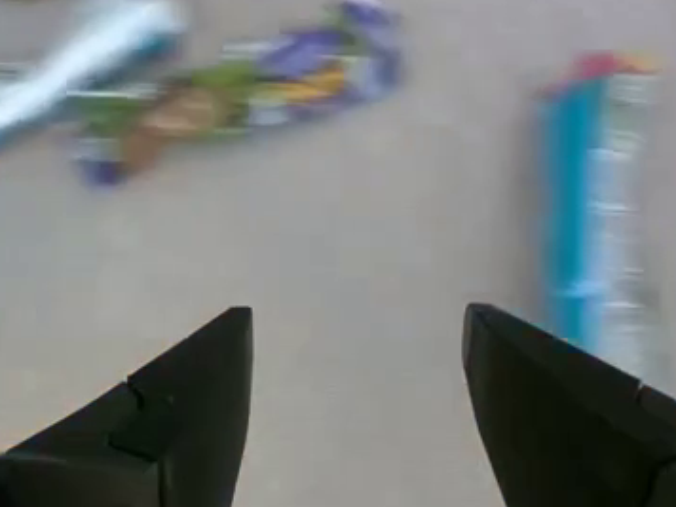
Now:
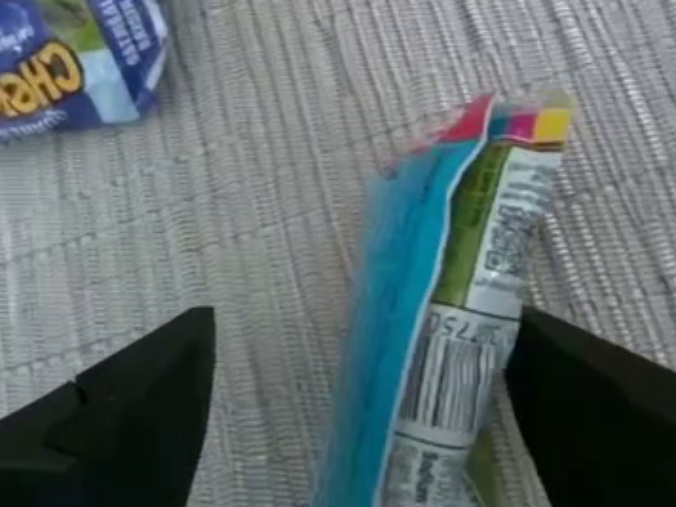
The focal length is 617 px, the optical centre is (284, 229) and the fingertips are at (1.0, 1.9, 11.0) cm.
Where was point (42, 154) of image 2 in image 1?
[320, 123]
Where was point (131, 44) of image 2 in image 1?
[383, 52]
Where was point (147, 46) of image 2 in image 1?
[390, 52]
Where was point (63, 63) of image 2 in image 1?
[338, 64]
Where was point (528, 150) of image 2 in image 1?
[635, 75]
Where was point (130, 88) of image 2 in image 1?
[380, 78]
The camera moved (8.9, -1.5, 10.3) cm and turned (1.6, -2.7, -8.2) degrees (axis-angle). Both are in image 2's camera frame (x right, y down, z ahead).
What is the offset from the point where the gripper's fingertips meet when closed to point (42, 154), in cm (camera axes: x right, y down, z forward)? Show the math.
Same point in image 1: (320, 123)
Lens distortion: small
With the camera's turn undone = (320, 123) rotated by (-1.6, 2.7, 8.2) degrees = (363, 148)
Shift in x = 363 - 42 = 321 px
Pixels from centre = 363 - 284 = 79 px
Depth = (focal length * move right - pixels from centre * move ahead) / shift = (617 * 8.9 - 79 * 10.3) / 321 = (5491.3 - 813.7) / 321 = 4677.6 / 321 = 14.6 cm
Right of the camera = (x - centre x) * depth / focal length = (42 - 284) * 14.6 / 617 = -5.7 cm
Down from the camera = (y - centre y) * depth / focal length = (154 - 229) * 14.6 / 617 = -1.8 cm
From the fingertips = (right, down, depth) - fingertips = (-5.7, -1.8, 14.6) - (1.0, 1.9, 11.0) = (-6.7, -3.7, 3.6) cm
Between the fingers? no
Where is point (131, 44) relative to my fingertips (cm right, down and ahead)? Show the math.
Same point in image 1: (383, 52)
Lens distortion: small
With the camera's turn undone = (383, 52) rotated by (-1.6, 2.7, 8.2) degrees = (435, 87)
Shift in x = 435 - 131 = 304 px
Pixels from centre = 435 - 284 = 151 px
Depth = (focal length * move right - pixels from centre * move ahead) / shift = (617 * 8.9 - 151 * 10.3) / 304 = (5491.3 - 1555.3) / 304 = 3936 / 304 = 12.9 cm
Right of the camera = (x - centre x) * depth / focal length = (131 - 284) * 12.9 / 617 = -3.2 cm
Down from the camera = (y - centre y) * depth / focal length = (44 - 229) * 12.9 / 617 = -3.9 cm
From the fingertips = (right, down, depth) - fingertips = (-3.2, -3.9, 12.9) - (1.0, 1.9, 11.0) = (-4.2, -5.8, 1.9) cm
Between the fingers? no
